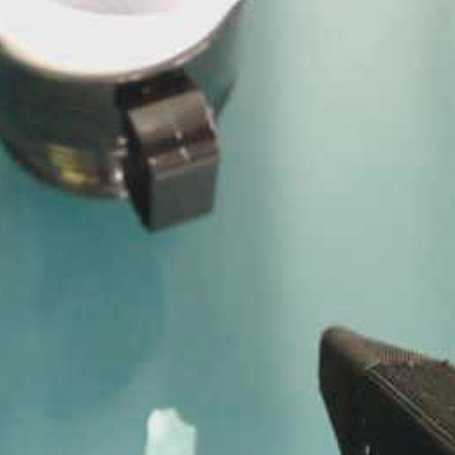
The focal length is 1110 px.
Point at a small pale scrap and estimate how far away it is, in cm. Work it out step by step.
Location: (170, 436)
Edges: (145, 444), (194, 449)
Apparent size = √((194 − 145)² + (449 − 444)²) = 49 px
Actual size ≈ 1.2 cm
Distance = focal length × actual size ÷ apparent size = 1110 × 1.2 ÷ 49 = 27.2 cm
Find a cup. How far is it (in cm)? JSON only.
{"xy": [151, 44], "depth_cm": 22.4}
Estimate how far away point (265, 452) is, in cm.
27.3
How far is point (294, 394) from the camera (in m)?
0.279
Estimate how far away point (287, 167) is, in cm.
30.2
